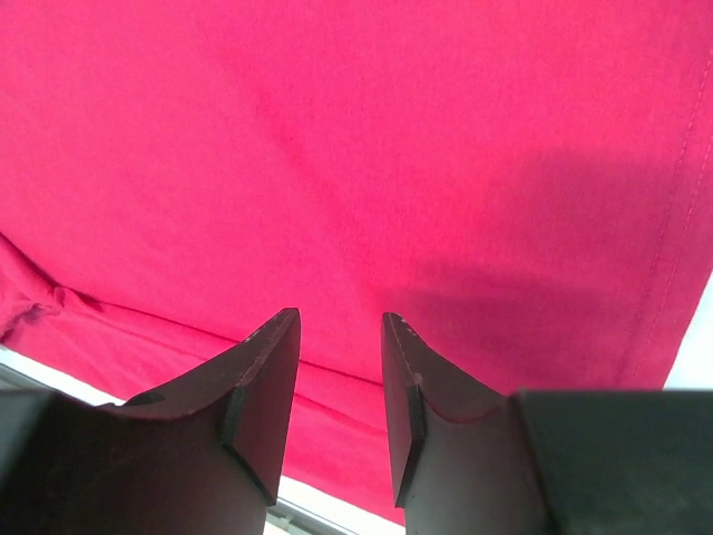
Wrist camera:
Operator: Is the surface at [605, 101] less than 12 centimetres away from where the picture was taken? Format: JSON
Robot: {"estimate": false}
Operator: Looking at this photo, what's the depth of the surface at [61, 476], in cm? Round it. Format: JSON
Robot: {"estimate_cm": 4}
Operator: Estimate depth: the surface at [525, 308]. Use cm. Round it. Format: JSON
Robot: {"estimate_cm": 20}
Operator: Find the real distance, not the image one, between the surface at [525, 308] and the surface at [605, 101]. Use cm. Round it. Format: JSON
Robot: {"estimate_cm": 9}
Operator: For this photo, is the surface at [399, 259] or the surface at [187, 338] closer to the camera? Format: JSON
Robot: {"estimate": "surface at [399, 259]"}
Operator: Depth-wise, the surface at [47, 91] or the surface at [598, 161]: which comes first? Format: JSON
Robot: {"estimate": "surface at [598, 161]"}
